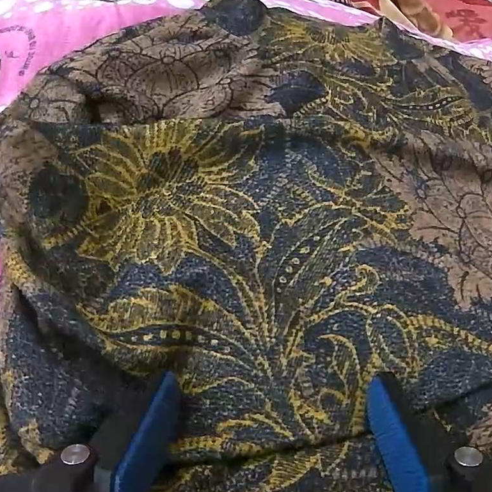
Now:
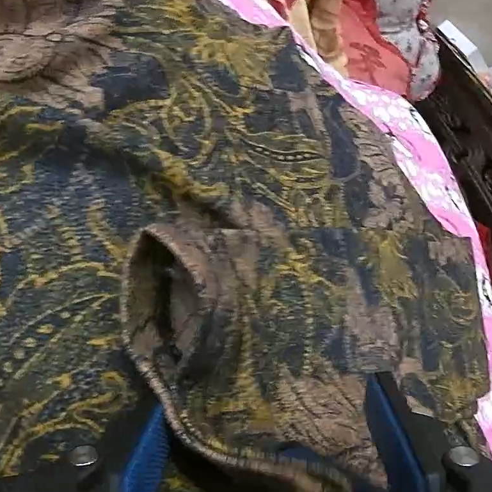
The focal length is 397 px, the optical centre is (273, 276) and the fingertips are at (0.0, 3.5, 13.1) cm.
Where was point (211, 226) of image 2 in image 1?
[400, 163]
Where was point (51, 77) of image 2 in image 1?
[237, 107]
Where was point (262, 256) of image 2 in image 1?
[447, 173]
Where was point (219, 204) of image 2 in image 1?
[397, 139]
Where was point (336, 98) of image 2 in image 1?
[453, 54]
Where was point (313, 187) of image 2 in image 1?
[466, 121]
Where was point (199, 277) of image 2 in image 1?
[404, 195]
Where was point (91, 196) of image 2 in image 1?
[305, 165]
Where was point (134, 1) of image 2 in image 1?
[265, 40]
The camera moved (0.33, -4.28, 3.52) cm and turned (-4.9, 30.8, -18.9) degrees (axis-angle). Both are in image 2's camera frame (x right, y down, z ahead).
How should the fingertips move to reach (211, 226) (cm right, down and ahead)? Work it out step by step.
Match in image 1: (400, 163)
Lens distortion: large, but it mostly cancels out here
Without the rotation = (400, 163) rotated by (4.9, -30.8, 18.9) degrees = (220, 143)
Disparity in y = 143 - 226 = -83 px
Pixels from centre = 143 - 276 = -133 px
Depth = (focal length * move down - pixels from centre * move ahead) / disparity = (397 * (-4.28) - (-133) * 3.52) / (-83) = (-1699.16 - (-468.16)) / (-83) = -1231 / (-83) = 14.8 cm
Right of the camera = (x - centre x) * depth / focal length = (211 - 273) * 14.8 / 397 = -2.3 cm
Down from the camera = (y - centre y) * depth / focal length = (226 - 276) * 14.8 / 397 = -1.9 cm
From the fingertips = (right, down, depth) - fingertips = (-2.3, -1.9, 14.8) - (0.0, 3.5, 13.1) = (-2.3, -5.4, 1.7) cm
If I closed now, would that point be between the fingertips? no
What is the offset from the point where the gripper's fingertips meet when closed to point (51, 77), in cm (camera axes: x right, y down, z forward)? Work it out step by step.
Match in image 1: (237, 107)
Lens distortion: too large to triangulate
Depth ≈ 11.2 cm
Right of the camera ≈ -7.9 cm
Down from the camera ≈ -7.1 cm
From the fingertips = (right, down, depth) - fingertips = (-7.9, -7.1, 11.2) - (0.0, 3.5, 13.1) = (-7.9, -10.6, -1.9) cm
If I closed now, would that point be between the fingertips? no
